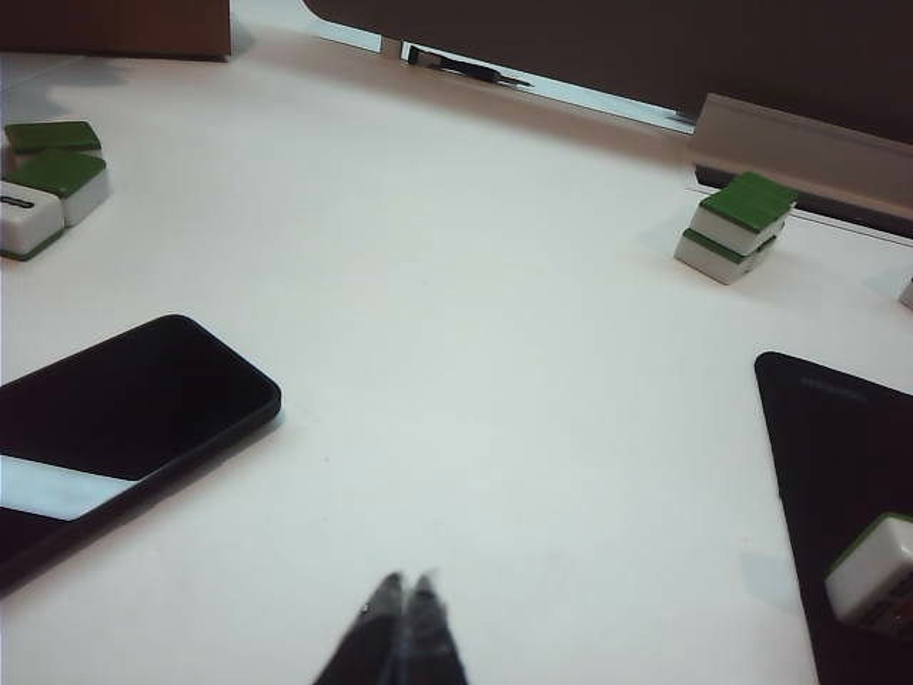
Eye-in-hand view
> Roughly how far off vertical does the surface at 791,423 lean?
89 degrees
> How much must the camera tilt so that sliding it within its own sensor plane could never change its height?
52 degrees
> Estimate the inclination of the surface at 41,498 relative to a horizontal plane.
0 degrees
